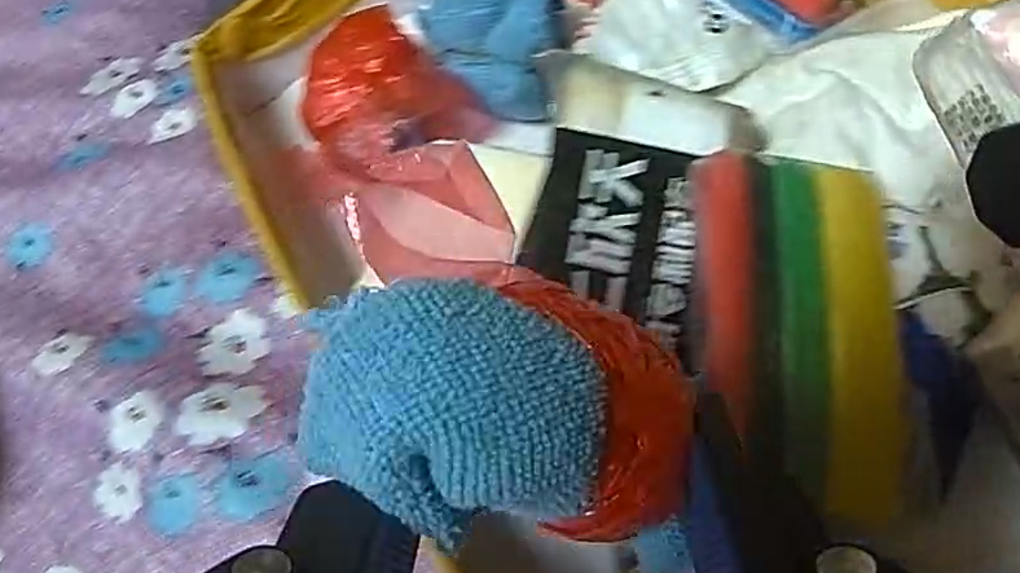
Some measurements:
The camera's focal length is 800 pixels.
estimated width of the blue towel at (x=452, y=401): 3.9 cm
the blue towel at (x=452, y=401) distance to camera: 9.0 cm
